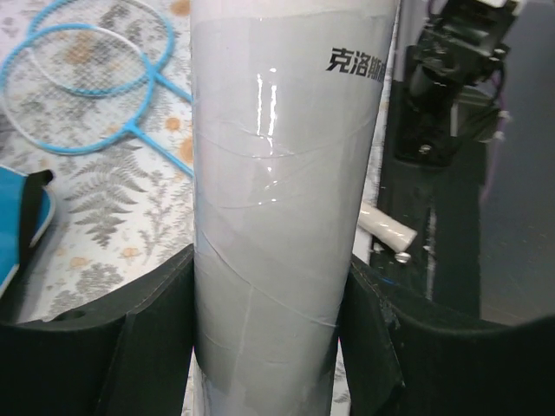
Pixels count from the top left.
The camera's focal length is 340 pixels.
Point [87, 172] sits 17.0 inches from the camera.
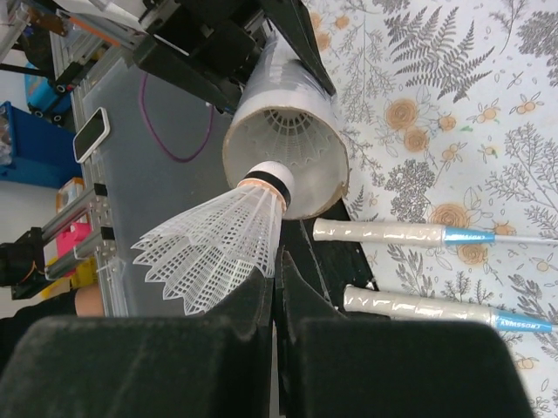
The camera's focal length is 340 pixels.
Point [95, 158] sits 32.2 inches from the camera.
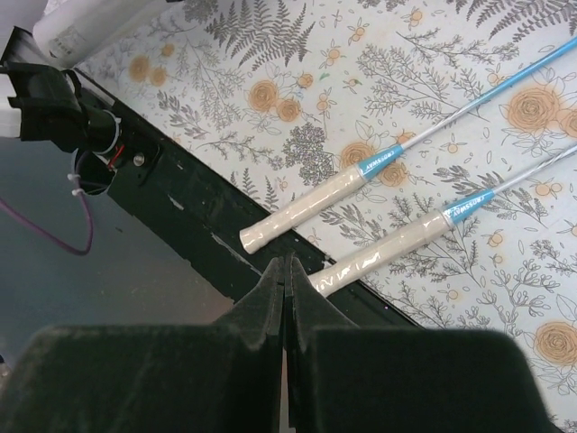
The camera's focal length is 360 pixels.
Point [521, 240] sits 13.2 inches from the camera.
